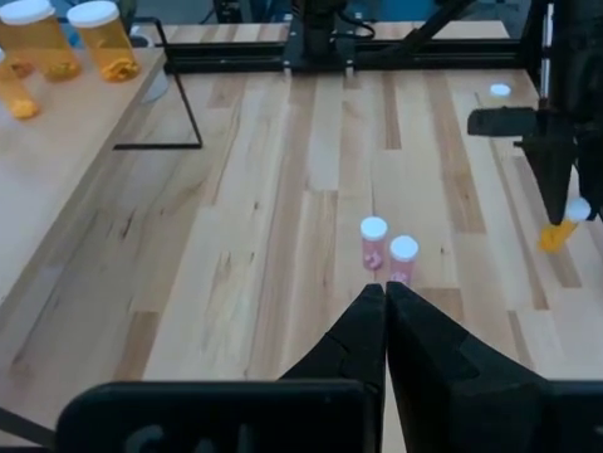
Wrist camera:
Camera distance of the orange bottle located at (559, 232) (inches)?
14 in
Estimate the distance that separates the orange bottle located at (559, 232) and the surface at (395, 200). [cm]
20 cm
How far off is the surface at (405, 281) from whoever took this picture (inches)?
16 in
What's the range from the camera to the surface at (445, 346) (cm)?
7 cm
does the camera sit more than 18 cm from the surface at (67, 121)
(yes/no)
Yes
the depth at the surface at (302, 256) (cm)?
46 cm
